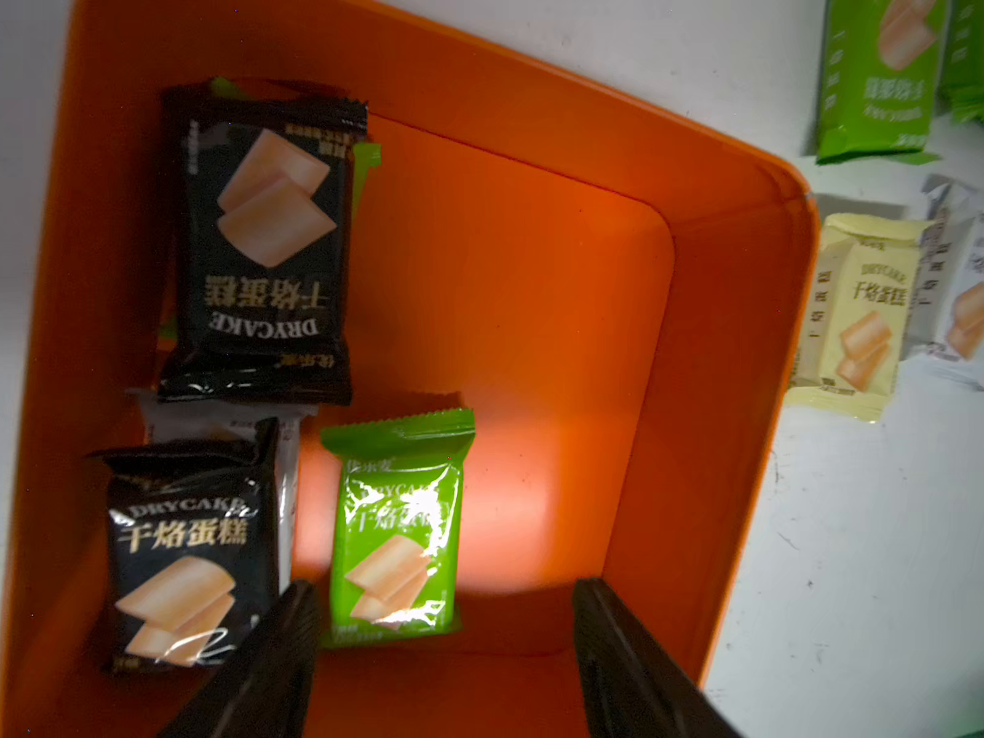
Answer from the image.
Is the green packet at 396,544's pixel column index in the image lower than the white packet at 207,419's?
a: yes
b: no
b: no
With pixel rows counted downward from the top edge, which has the larger row number, the black packet at 261,280 or the green packet at 396,544?
a: the black packet
b: the green packet
b: the green packet
A graduated filter darkens the photo progressively toward its top edge. Which of the green packet at 396,544 or the white packet at 207,419 gets darkened more?
a: the green packet
b: the white packet
b: the white packet
Always grabbing the leftmost remaining item in view, which of the green packet at 396,544 or the white packet at 207,419 gets picked second?
a: the green packet
b: the white packet
a: the green packet
With the camera held level facing north, which way from centre lies the black packet at 261,280, west or east?
a: west
b: east
a: west
